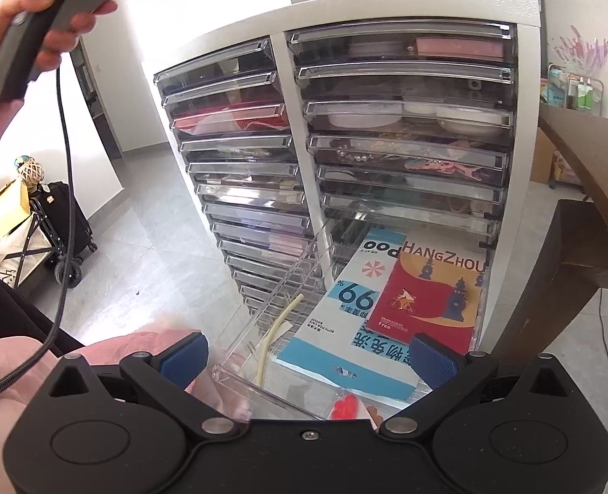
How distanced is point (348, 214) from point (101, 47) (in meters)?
4.02

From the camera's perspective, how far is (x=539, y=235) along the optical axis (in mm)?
1111

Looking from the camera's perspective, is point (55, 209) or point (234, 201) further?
point (55, 209)

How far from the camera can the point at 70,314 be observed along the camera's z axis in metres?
1.31

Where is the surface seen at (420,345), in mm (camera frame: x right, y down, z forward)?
(46, 39, 113)

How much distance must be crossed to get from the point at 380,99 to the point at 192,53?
0.27 meters

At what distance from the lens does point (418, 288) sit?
348 mm

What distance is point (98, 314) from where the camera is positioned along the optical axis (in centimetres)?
126.9

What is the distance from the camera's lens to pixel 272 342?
1.133ft

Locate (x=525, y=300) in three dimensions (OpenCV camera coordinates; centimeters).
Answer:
(34.8, 8.1, 39.7)

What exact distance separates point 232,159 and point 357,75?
0.805 ft

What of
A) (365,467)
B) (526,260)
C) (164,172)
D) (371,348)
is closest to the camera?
(365,467)

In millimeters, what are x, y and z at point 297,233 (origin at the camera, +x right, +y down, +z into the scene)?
(-10, -22, 505)

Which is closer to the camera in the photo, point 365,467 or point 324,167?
point 365,467

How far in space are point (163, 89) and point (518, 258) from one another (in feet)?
4.25

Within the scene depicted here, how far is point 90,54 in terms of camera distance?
2.65 metres

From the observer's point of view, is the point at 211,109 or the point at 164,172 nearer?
the point at 211,109

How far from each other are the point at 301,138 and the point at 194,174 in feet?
0.83

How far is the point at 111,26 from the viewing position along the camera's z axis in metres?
2.33

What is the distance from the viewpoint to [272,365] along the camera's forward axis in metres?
0.32

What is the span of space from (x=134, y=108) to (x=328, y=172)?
12.012 ft

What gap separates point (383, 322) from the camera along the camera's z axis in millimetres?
321

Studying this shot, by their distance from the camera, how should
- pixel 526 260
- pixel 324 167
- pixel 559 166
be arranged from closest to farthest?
pixel 324 167 → pixel 526 260 → pixel 559 166
